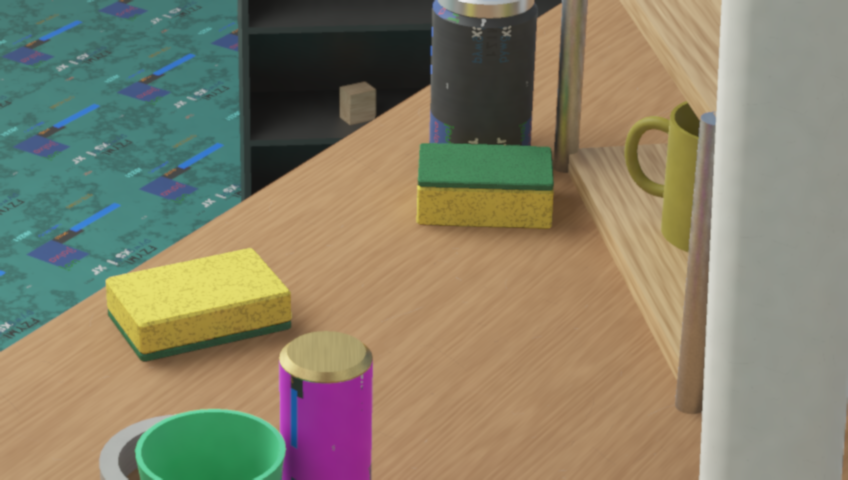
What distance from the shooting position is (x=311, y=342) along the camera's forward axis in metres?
1.273

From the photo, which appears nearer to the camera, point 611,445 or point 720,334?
point 720,334

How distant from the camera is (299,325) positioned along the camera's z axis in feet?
5.096

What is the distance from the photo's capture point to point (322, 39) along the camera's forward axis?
3049 millimetres

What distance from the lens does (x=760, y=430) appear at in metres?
1.023

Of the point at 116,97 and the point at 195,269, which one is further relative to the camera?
the point at 116,97

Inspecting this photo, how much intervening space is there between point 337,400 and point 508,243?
0.440 metres

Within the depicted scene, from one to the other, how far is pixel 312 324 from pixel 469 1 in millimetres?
303

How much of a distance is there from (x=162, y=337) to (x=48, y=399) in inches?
3.53

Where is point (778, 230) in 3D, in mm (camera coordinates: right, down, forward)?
(156, -4, 980)

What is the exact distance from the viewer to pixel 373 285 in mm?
1606

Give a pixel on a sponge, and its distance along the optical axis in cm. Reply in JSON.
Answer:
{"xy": [198, 304], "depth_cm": 151.6}

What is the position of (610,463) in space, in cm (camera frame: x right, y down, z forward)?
(11.8, 14.2, 141.0)

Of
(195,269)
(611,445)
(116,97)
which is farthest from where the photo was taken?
(116,97)

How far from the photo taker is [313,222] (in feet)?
5.543

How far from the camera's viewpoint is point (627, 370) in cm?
151.0

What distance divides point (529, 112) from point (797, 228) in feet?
2.612

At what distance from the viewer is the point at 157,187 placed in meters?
3.185
